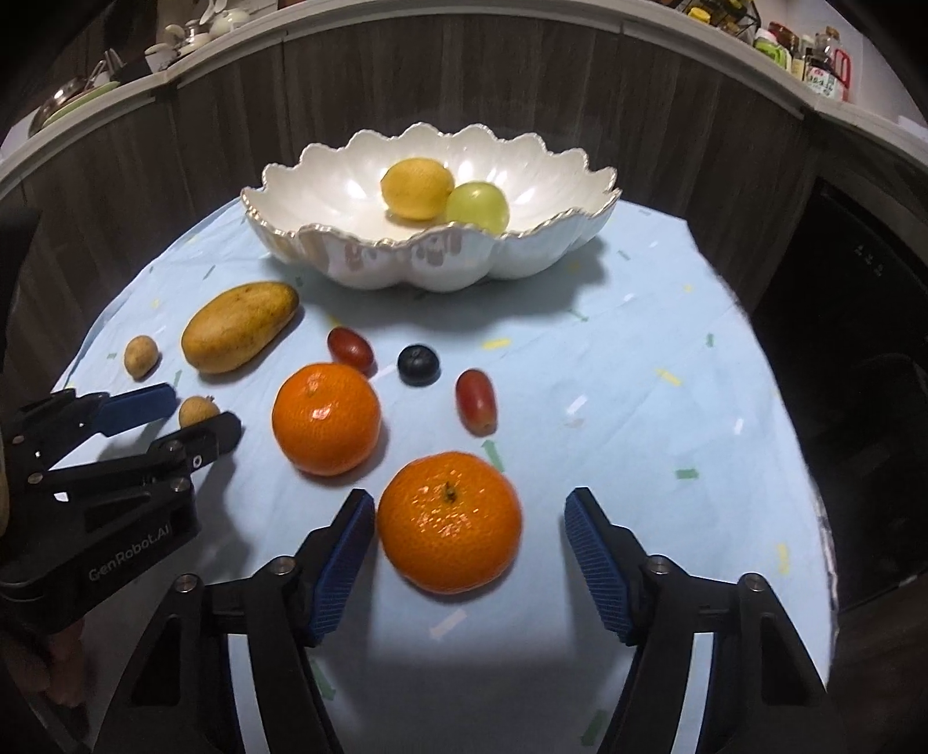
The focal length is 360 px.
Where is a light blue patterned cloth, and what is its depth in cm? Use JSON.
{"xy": [626, 365], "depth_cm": 18.4}
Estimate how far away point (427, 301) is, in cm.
21.3
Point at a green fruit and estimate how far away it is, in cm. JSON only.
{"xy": [475, 202], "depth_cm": 22.4}
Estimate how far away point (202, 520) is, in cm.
11.8
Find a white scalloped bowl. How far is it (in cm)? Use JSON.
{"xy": [320, 213], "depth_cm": 27.0}
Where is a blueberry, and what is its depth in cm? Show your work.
Pixel: (417, 365)
Edge pixels: (397, 365), (439, 365)
Size in pixels = 439 - 397 = 42 px
Actual size ≈ 2.0 cm
Depth = focal length * actual size / size in pixels = 360 * 2.0 / 42 = 17.1 cm
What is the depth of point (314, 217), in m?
0.26
